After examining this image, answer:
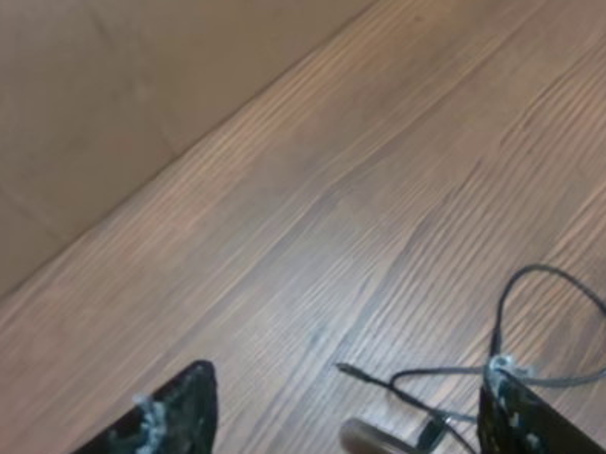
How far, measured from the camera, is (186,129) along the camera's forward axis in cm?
57.3

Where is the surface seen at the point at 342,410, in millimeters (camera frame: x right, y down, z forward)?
(38, 169, 464)

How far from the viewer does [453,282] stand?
0.502 meters

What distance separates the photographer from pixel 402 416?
457mm

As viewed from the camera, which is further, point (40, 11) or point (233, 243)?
point (233, 243)

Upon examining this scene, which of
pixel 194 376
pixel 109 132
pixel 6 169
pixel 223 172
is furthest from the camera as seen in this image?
pixel 223 172

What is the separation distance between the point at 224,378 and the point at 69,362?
151mm

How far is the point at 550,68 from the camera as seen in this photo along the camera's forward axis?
60.2 cm

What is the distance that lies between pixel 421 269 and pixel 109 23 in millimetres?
363

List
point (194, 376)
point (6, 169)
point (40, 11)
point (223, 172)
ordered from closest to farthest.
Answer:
point (194, 376) < point (40, 11) < point (6, 169) < point (223, 172)

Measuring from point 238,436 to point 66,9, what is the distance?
0.381 meters

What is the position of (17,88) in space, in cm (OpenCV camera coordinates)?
(-21.9, -10.7, 40.4)

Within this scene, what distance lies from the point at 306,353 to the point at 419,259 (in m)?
0.150

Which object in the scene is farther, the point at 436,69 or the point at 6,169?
the point at 436,69

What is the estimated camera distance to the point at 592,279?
1.607 ft

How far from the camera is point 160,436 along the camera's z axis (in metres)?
0.072

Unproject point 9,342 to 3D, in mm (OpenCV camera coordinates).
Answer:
(-284, 113, 519)

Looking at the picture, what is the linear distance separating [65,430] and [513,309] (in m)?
0.439

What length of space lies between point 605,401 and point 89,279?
0.522 metres

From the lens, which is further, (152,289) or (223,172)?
(223,172)

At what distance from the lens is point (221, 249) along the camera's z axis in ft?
1.771

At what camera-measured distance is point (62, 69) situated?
0.420m

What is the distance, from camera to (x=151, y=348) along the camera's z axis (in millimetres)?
503
